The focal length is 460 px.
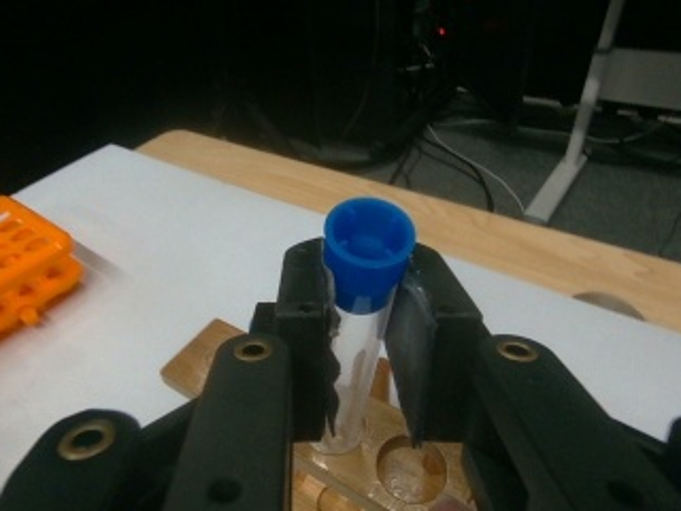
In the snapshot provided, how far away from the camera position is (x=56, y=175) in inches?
19.94

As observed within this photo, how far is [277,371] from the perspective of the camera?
62 mm

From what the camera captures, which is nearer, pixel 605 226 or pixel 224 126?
pixel 605 226

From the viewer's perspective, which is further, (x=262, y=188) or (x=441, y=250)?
(x=262, y=188)

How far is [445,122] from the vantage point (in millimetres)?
1962

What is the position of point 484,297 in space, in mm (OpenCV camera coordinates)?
(99, 29, 327)

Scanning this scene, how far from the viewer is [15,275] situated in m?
0.303

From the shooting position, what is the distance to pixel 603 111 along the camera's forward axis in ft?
6.149

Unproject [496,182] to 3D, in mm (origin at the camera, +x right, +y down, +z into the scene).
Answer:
(525, -248, 1594)

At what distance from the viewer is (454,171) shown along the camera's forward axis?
166.2cm

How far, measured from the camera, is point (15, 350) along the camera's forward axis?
0.311m

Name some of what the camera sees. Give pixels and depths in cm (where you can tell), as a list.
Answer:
- clear test tube [352, 360]
- blue cap [369, 252]: 8.0 cm

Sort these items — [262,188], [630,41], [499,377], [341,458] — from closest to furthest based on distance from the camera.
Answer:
1. [499,377]
2. [341,458]
3. [262,188]
4. [630,41]

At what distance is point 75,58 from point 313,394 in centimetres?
131.4

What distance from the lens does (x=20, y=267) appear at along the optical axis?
308 millimetres

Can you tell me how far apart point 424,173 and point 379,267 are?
5.403 feet

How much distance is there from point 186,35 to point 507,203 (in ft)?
3.766

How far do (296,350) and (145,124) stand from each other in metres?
1.467
